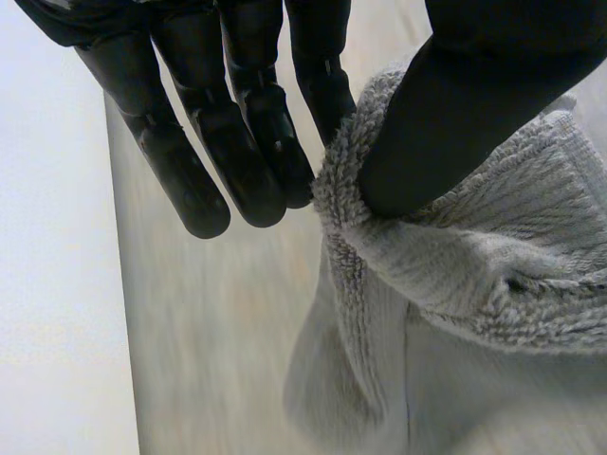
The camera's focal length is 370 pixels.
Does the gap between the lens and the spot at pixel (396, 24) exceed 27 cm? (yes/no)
Yes
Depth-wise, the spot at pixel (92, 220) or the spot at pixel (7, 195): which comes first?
For the spot at pixel (92, 220) versus the spot at pixel (7, 195), closer to the camera is the spot at pixel (7, 195).
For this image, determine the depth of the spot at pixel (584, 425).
The spot at pixel (584, 425) lies at roughly 47.8 cm from the camera.
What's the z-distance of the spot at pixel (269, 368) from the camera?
Looking through the camera, the spot at pixel (269, 368) is about 52.0 cm away.
